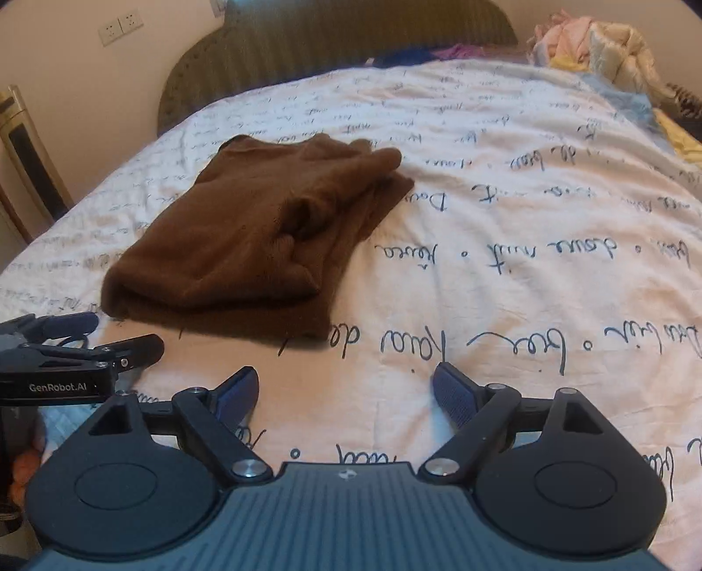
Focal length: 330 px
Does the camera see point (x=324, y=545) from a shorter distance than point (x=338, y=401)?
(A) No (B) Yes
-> B
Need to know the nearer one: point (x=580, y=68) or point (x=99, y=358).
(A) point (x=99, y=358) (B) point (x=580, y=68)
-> A
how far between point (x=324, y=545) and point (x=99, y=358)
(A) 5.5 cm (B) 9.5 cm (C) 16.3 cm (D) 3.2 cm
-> C
